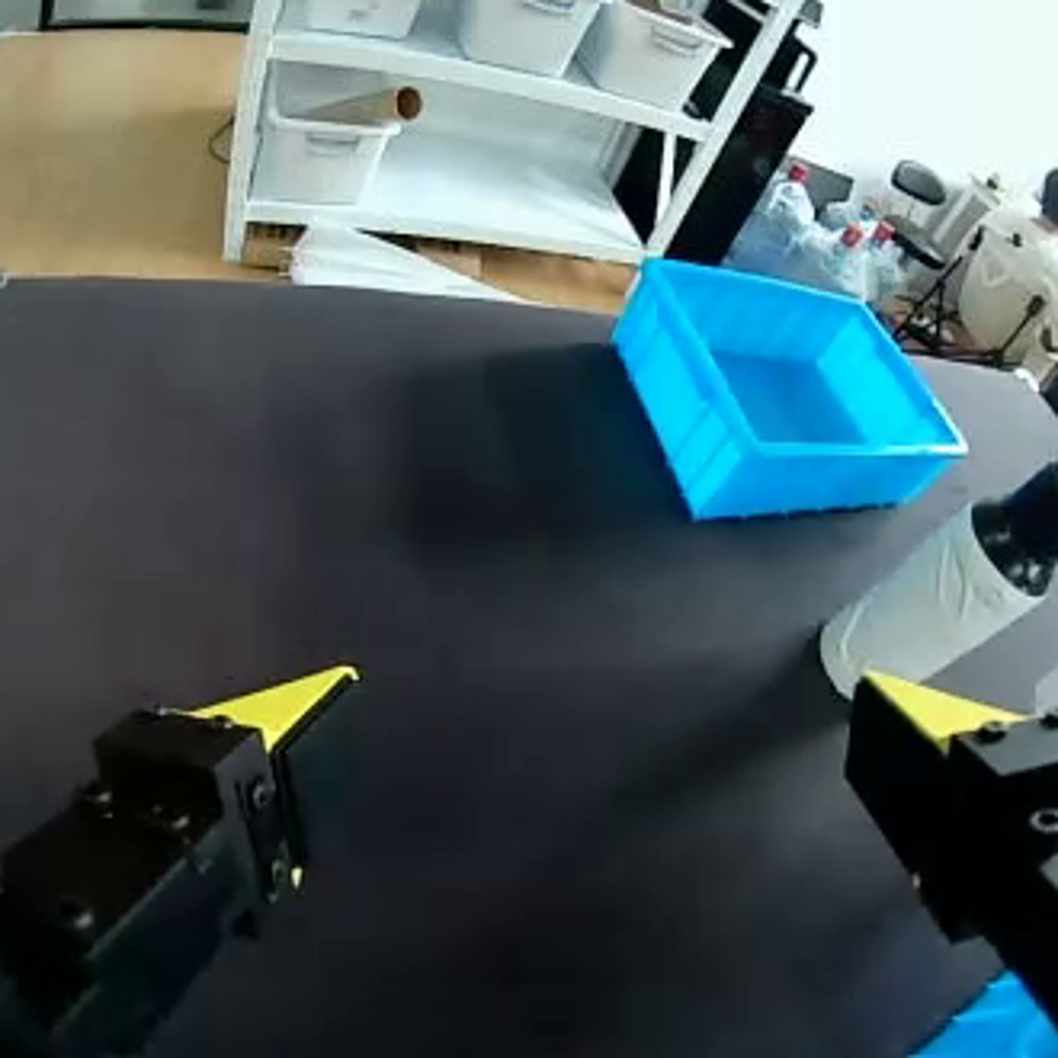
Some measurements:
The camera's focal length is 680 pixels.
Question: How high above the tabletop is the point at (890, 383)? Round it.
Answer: 5 centimetres.

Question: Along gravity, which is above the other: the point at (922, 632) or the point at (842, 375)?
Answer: The point at (922, 632).

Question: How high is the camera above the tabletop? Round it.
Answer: 28 centimetres.

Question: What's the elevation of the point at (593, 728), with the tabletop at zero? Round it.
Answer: 0 centimetres.

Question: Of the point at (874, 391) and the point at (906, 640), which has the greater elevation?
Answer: The point at (906, 640).

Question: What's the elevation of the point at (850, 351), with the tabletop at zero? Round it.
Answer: 4 centimetres.

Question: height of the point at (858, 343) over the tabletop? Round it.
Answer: 5 centimetres.

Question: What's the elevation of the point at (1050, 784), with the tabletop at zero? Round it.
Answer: 23 centimetres.

